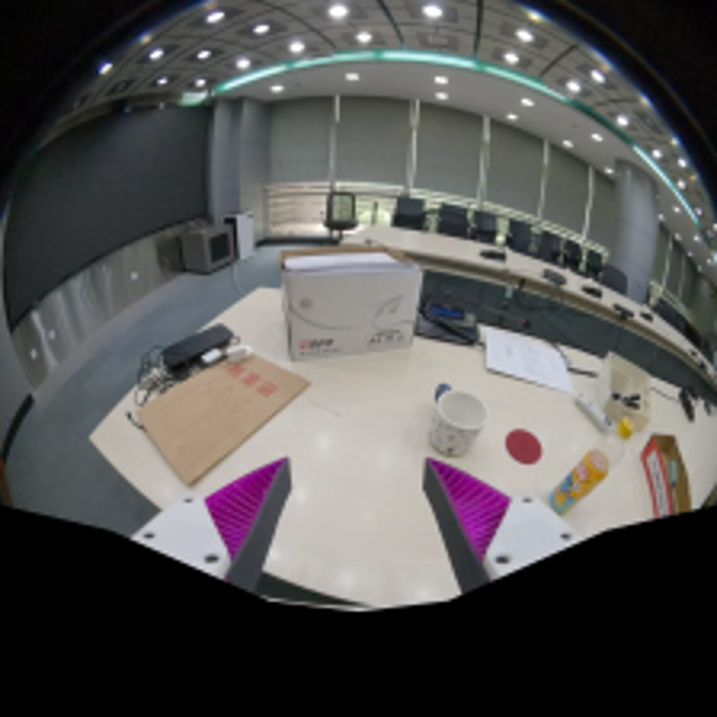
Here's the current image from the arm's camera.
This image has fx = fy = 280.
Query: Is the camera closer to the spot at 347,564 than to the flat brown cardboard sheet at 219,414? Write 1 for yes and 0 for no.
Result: 1
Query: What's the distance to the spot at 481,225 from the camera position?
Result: Approx. 425.2 cm
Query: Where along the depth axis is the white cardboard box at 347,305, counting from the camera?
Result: Approx. 61.9 cm
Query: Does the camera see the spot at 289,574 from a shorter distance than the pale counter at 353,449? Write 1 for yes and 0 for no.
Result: 1
